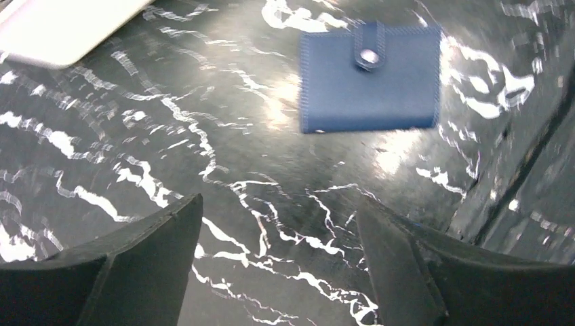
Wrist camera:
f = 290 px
tool tip to the navy card holder @ (370, 66) ... 0.130 meters
